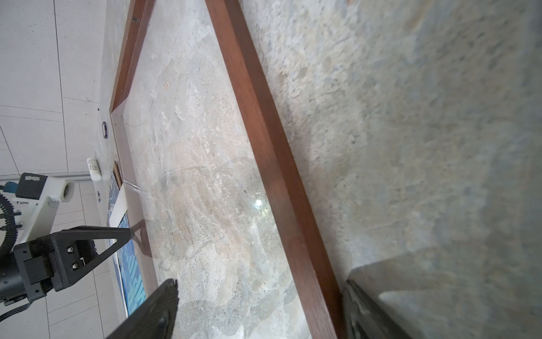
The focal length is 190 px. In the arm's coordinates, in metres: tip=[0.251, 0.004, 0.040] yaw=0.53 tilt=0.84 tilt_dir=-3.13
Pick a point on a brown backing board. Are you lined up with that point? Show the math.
Brown backing board: at (319, 292)
Where the gripper would land if it went straight down: (295, 266)
Offset right in the image ≈ 0.022 m
Offset up in the image ≈ 0.000 m
Image right, in the arm's axes = (cos(yaw), sin(yaw)) = (cos(0.53), sin(0.53)) = (0.863, 0.506)
Image up, in the arm's axes = (-sin(yaw), cos(yaw)) = (-0.506, 0.863)
Move = offset right × image right + offset up × image up = 0.022 × (0.863, 0.506) + 0.000 × (-0.506, 0.863) = (0.019, 0.011) m
Goal = tip + move = (0.251, 0.004) + (0.019, 0.011) = (0.270, 0.015) m
Distance to move = √(0.019² + 0.011²) = 0.022 m
Lined up (within 0.02 m)? 0.022 ≥ 0.02, so no
